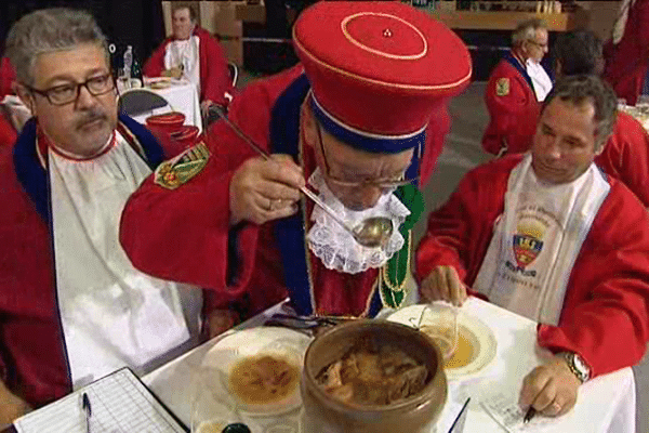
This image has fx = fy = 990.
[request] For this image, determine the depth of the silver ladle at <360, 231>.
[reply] 64.6 in.
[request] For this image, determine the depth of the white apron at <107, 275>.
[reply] 78.1 in.
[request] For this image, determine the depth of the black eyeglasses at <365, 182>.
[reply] 59.5 in.
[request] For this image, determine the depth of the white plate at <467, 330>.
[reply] 68.7 in.
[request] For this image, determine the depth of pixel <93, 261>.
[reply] 78.1 in.
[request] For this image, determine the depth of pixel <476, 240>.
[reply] 88.3 in.
